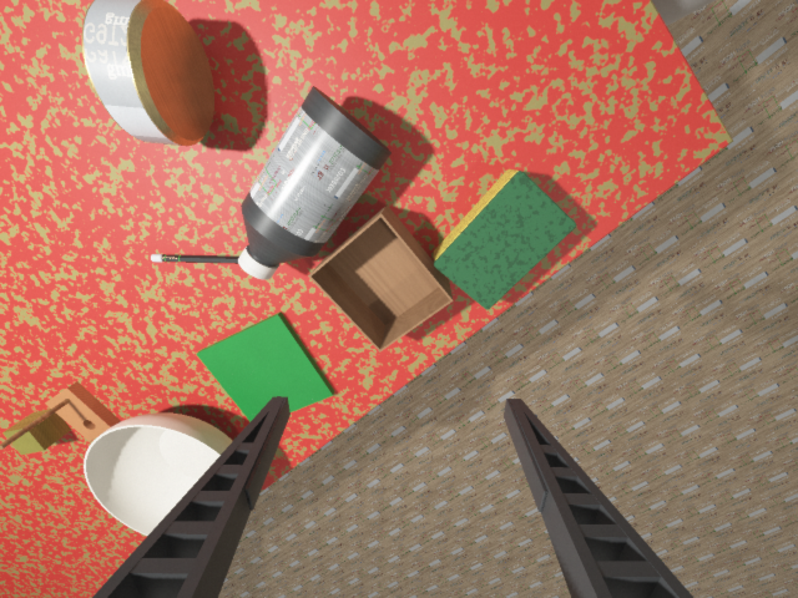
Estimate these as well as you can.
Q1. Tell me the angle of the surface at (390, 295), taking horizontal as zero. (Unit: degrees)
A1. 0 degrees

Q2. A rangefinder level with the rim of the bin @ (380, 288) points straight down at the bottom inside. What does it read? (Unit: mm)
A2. 47 mm

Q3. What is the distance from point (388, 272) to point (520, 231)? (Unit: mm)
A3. 121 mm

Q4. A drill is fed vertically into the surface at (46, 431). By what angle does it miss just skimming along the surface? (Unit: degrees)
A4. 0 degrees

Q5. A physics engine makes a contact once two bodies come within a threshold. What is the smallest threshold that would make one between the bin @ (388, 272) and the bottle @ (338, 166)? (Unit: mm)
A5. 8 mm

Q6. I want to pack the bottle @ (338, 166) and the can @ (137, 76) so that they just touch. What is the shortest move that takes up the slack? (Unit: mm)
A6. 50 mm

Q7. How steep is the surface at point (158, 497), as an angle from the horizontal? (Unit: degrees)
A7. 44 degrees

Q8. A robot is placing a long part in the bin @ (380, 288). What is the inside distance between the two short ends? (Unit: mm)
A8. 86 mm

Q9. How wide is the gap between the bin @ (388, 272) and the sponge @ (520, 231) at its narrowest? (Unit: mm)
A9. 4 mm

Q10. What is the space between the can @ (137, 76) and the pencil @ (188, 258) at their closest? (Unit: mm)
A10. 99 mm

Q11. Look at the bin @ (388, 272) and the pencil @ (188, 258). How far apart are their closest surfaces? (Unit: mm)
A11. 52 mm

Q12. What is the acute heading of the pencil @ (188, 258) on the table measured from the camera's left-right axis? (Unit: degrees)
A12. 0 degrees

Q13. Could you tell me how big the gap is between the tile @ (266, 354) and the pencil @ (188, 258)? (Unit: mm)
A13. 53 mm

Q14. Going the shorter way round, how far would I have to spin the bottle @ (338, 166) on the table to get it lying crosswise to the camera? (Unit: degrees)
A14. 51 degrees

